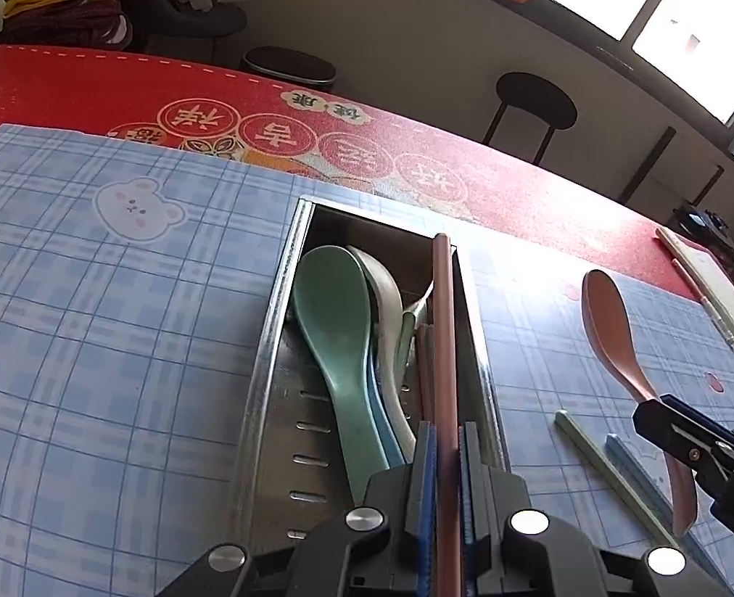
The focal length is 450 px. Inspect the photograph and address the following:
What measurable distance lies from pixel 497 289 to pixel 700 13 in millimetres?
1615

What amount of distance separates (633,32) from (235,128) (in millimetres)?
1414

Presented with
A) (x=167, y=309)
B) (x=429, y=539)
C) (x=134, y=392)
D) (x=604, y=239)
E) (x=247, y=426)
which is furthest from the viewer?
(x=604, y=239)

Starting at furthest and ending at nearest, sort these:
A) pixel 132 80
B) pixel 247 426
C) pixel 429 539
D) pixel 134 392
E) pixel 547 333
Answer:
pixel 132 80 > pixel 547 333 > pixel 134 392 > pixel 247 426 > pixel 429 539

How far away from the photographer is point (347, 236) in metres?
0.241

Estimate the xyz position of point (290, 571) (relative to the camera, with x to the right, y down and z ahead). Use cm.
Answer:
(-1.4, 4.4, 6.3)

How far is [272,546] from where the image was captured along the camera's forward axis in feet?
0.462

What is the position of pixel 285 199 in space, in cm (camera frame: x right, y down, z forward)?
(-5.7, -6.7, 29.6)

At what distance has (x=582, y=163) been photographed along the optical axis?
4.260 ft

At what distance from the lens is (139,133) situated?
0.987 ft

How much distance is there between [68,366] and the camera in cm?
16.1

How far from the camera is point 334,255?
8.68 inches

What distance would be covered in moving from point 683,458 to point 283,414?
0.173 metres

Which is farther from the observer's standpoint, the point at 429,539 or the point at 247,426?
the point at 247,426

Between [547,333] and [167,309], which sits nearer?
[167,309]

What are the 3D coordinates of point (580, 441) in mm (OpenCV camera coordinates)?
(116, 79, 218)

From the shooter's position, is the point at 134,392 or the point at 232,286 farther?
the point at 232,286

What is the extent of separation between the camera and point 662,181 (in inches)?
52.26

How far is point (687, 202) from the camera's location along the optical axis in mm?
1381

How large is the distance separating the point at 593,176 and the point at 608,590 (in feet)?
5.031

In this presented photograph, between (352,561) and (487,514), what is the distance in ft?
0.094

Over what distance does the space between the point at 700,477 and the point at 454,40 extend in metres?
1.181

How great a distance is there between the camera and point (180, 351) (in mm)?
188
